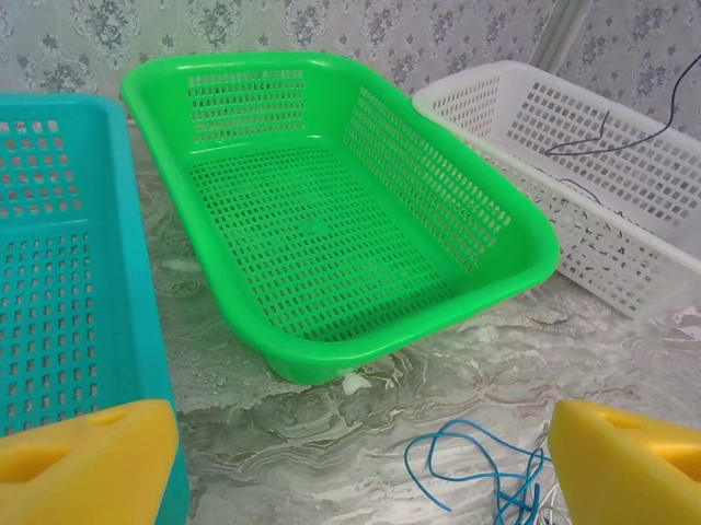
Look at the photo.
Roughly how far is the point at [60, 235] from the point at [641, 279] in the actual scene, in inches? 20.0 in
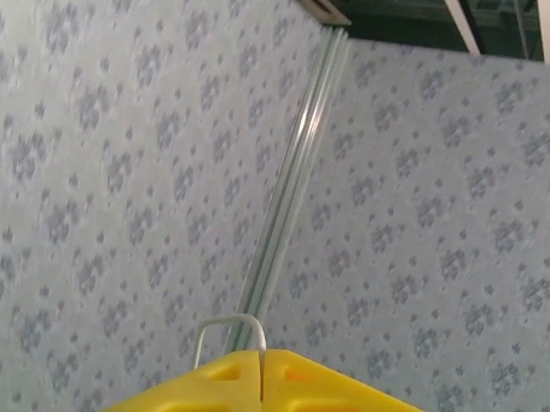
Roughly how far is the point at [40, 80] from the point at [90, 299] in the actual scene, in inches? 10.7 in
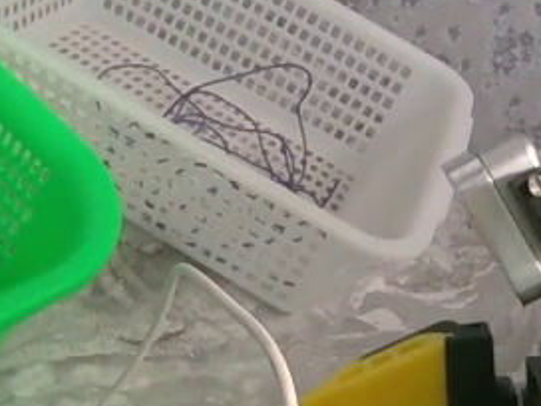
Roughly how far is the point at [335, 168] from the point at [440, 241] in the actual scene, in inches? 4.0 in
